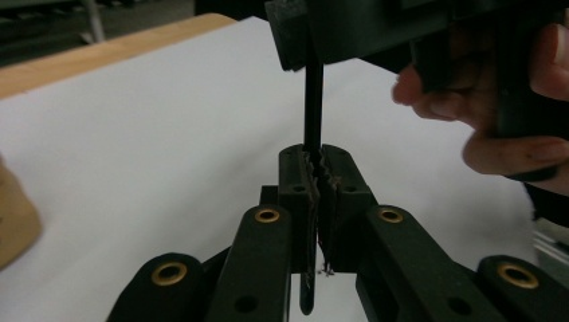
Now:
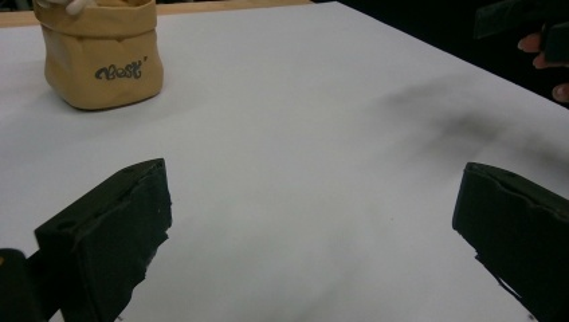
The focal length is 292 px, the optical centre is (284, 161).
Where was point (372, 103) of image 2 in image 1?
hidden
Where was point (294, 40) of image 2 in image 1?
[212, 91]
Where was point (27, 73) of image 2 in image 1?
out of view
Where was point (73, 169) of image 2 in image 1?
out of view
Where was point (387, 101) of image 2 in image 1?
hidden
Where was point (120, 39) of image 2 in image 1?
out of view
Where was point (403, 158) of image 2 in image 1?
hidden
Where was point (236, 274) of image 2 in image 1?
out of view
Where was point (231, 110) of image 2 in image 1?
[144, 236]
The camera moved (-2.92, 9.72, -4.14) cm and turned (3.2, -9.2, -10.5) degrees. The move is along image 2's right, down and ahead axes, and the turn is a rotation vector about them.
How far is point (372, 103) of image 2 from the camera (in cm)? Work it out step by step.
Match in image 1: hidden, so can't triangulate
Depth ≈ 32.6 cm
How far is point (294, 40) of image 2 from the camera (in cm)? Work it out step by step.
Match in image 1: (212, 91)
Lens distortion: small
Without the rotation = (212, 91) rotated by (-3.2, 9.2, 10.5) degrees = (272, 102)
Shift in y = 102 - 40 = 62 px
Pixels from centre = 102 - 161 = -59 px
Depth = (focal length × move down - pixels from centre × move ahead) / shift = (292 × 9.72 - (-59) × (-4.14)) / 62 = (2838.24 - 244.26) / 62 = 2593.98 / 62 = 41.8 cm
